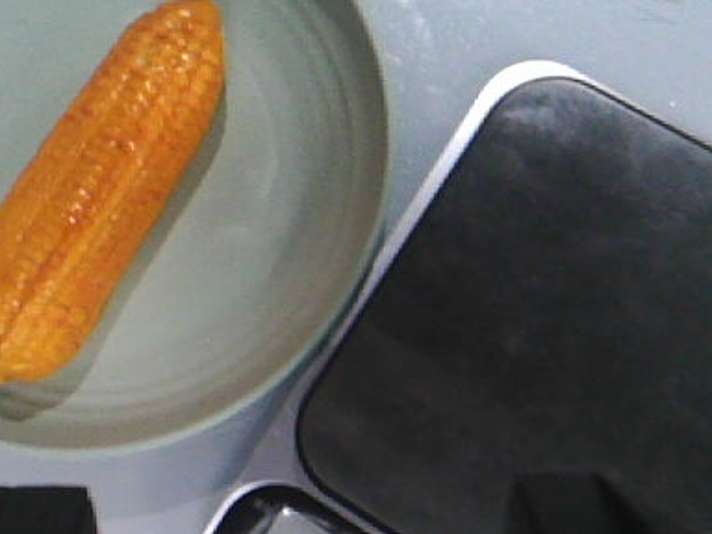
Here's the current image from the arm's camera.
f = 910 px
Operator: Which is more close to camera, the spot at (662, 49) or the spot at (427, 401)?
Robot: spot at (427, 401)
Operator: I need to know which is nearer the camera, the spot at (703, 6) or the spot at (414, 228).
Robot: spot at (414, 228)
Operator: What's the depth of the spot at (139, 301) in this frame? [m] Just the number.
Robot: 0.297
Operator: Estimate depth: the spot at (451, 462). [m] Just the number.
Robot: 0.258
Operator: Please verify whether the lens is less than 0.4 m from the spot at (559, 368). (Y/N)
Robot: Y
